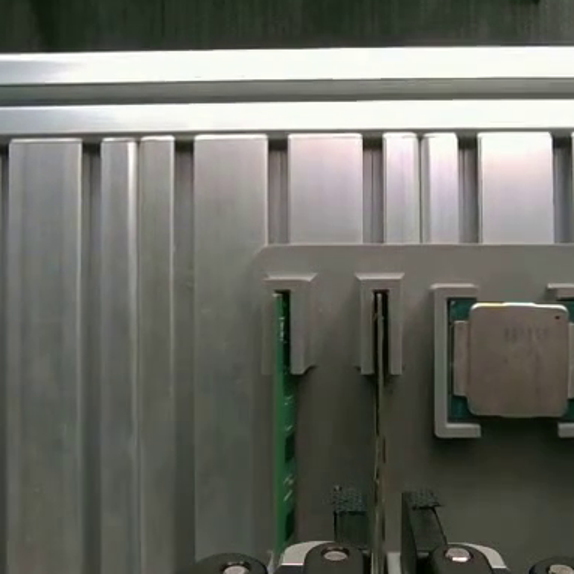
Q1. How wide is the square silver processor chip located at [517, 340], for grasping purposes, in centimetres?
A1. Probably around 3.9 centimetres.

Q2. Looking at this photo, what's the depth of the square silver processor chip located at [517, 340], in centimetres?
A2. Its depth is about 22.3 centimetres.

